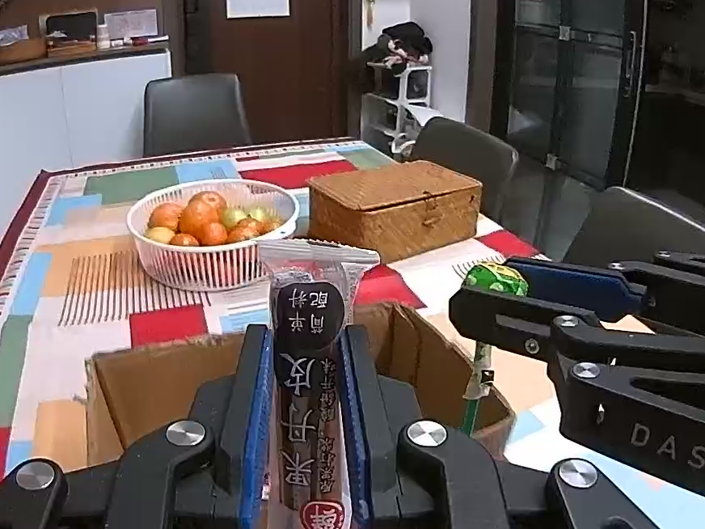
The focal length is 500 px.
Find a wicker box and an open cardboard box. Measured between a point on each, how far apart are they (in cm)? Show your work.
Wicker box: pixel (394, 205), depth ≈ 70.0 cm
Open cardboard box: pixel (148, 391), depth ≈ 32.3 cm
Offset across the image ≈ 27.5 cm
Depth offset = 70.0 - 32.3 = 37.7 cm
Total distance = sqrt(offset across the image^2 + depth offset^2) = sqrt(27.5^2 + 37.7^2) = 46.7 cm
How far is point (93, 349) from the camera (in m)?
0.531
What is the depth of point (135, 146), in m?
2.022
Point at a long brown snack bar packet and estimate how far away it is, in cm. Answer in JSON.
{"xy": [310, 391], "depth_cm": 11.4}
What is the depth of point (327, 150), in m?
1.293
